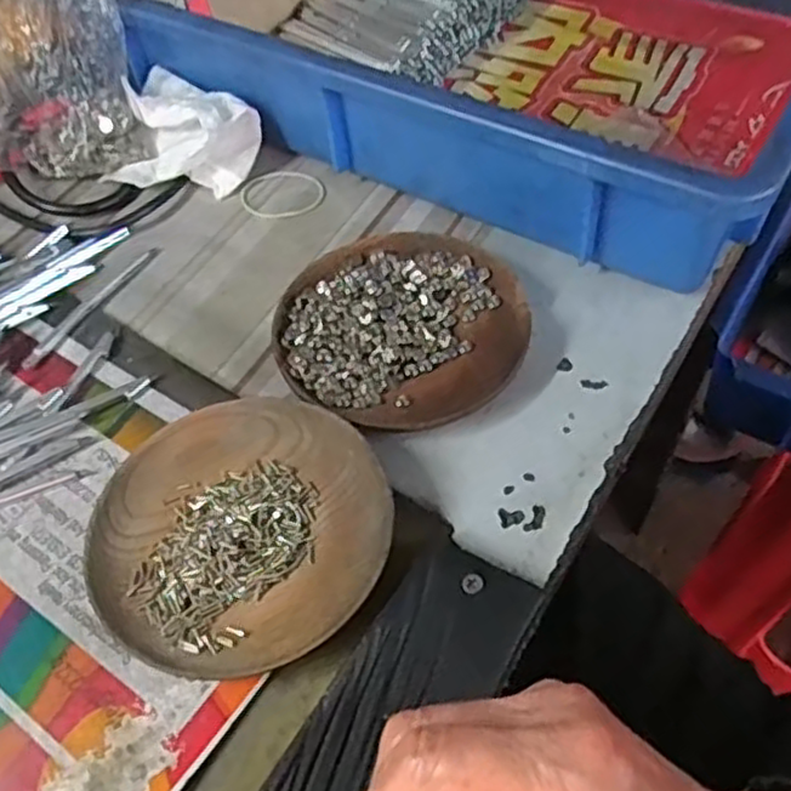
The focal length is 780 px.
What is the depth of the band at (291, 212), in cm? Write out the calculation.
Edges: (239, 199), (326, 190)
Physical span ≈ 5.0 cm
Apparent span = √((326 - 239)² + (199 - 190)²) = 87 px
Depth = focal length × physical span / apparent span = 780 × 5.0 / 87 = 44.8 cm
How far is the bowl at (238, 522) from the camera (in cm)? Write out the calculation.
Edges: (85, 539), (392, 539)
Physical span ≈ 12.1 cm
Apparent span = 392 - 85 = 307 px
Depth = focal length × physical span / apparent span = 780 × 12.1 / 307 = 30.7 cm
